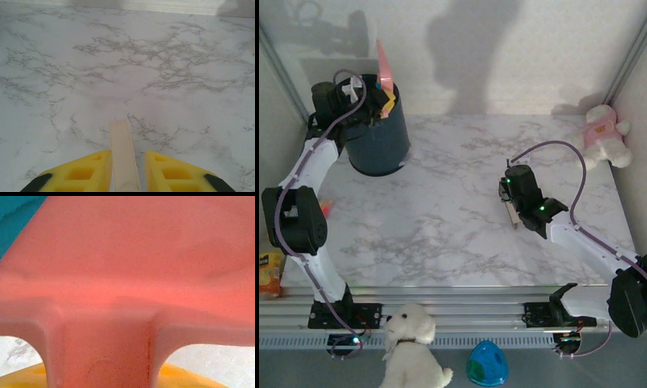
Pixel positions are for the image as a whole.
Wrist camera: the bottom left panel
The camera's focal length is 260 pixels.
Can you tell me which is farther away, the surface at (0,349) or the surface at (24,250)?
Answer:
surface at (0,349)
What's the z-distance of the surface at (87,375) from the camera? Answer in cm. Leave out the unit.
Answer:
6.9
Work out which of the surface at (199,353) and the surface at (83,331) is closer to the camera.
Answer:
surface at (83,331)
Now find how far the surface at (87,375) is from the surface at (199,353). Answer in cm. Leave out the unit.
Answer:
78.8
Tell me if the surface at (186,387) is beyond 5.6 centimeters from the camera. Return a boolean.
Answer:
true
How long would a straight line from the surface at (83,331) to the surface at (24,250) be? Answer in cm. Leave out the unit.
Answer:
3.5
